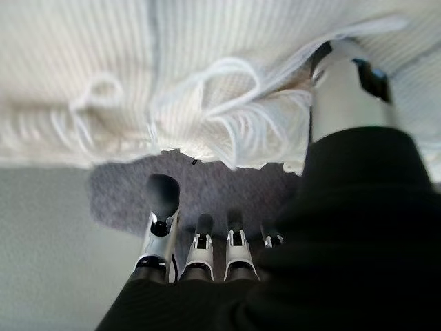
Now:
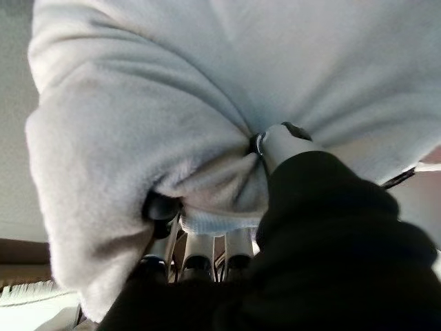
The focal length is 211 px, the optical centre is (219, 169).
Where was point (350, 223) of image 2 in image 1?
on the gripper
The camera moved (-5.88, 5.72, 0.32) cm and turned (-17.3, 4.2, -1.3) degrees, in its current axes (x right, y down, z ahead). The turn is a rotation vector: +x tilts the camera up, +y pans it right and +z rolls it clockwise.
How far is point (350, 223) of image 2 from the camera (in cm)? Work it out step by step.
Match in image 1: it moves with the camera, so can't triangulate
Depth: about 4.6 cm
